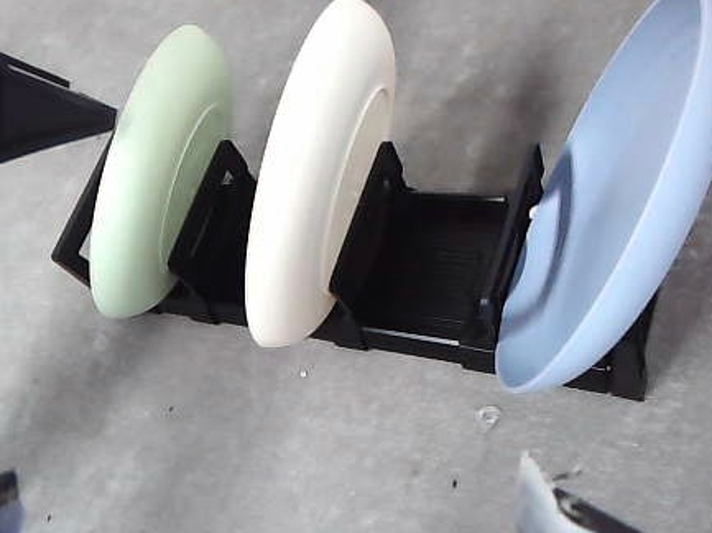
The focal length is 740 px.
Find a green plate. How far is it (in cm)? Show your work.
Location: (173, 122)
Opposite edges: (104, 313), (208, 36)
Span in the image = √((208 − 104)² + (313 − 36)²) = 296 px
Actual span ≈ 18.5 cm
Depth = focal length × actual span ÷ span in the image = 740 × 18.5 ÷ 296 = 46.2 cm
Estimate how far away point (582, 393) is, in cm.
41.7
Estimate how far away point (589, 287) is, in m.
0.370
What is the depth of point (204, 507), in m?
0.493
